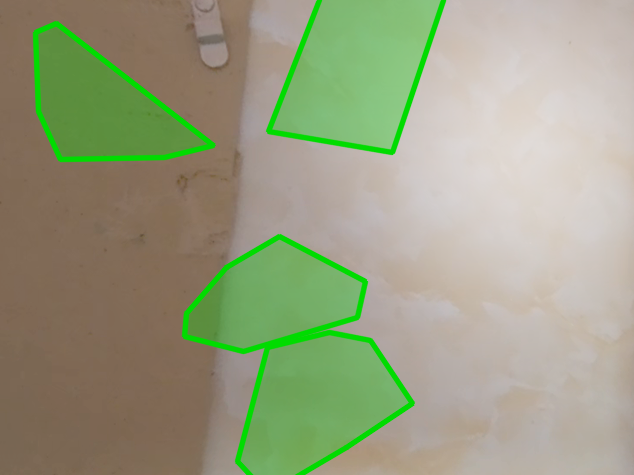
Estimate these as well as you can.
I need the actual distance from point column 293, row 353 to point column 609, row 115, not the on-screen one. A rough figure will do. 13 cm
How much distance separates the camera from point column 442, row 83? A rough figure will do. 19 cm
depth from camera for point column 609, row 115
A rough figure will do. 19 cm
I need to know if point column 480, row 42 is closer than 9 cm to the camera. no
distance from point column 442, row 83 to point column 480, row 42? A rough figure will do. 2 cm
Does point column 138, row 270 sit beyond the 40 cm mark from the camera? no
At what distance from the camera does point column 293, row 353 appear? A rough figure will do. 17 cm
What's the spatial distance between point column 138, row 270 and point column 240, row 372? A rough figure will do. 4 cm
